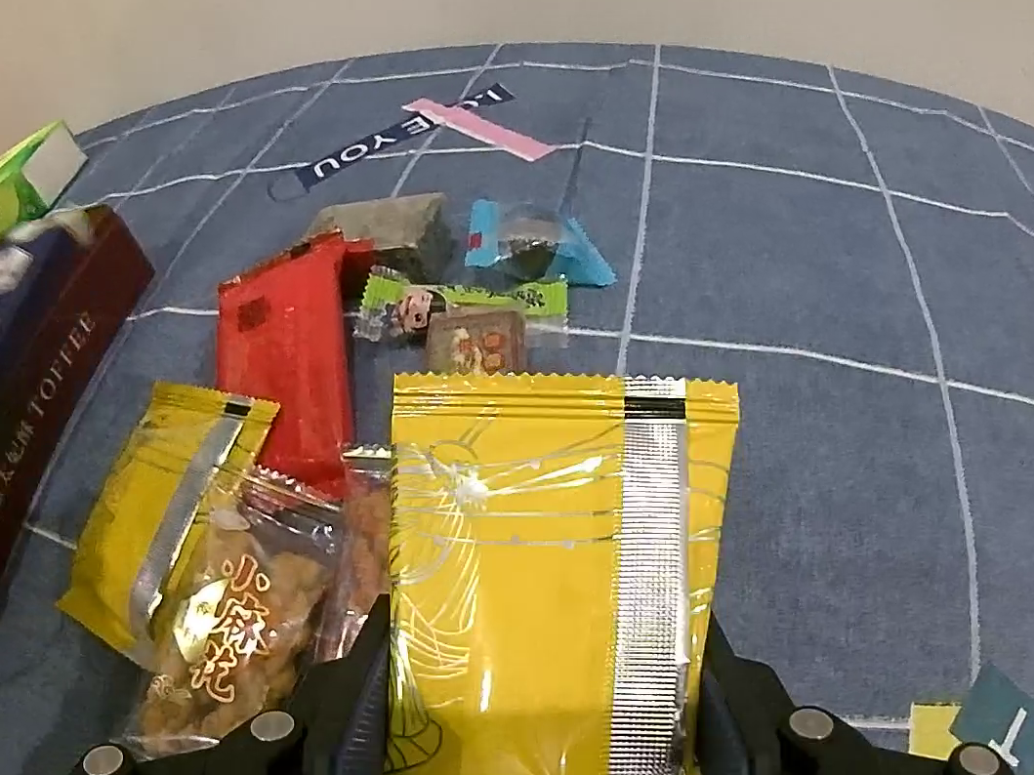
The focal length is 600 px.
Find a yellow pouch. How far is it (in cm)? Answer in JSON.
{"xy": [192, 436], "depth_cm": 18.7}
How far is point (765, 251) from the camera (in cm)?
23.4
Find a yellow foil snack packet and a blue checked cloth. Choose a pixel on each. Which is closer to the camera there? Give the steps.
Yellow foil snack packet: at (556, 511), depth ~ 11.2 cm
Blue checked cloth: at (1012, 445), depth ~ 17.5 cm
Comparison: 11.2 < 17.5
Answer: yellow foil snack packet
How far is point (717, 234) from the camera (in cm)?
24.2
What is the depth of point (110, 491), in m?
0.180
